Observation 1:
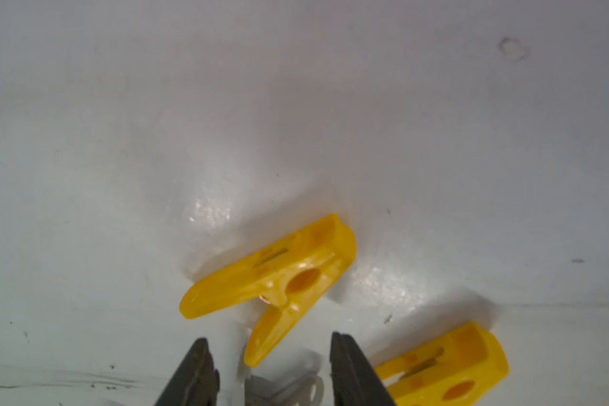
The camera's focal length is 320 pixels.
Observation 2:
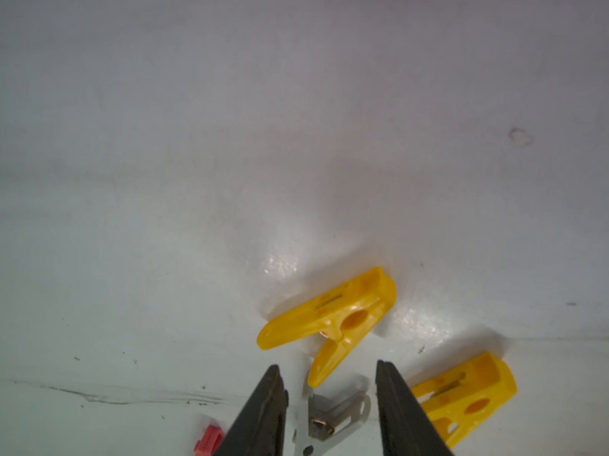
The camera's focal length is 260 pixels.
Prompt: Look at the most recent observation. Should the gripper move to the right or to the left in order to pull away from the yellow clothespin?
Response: left

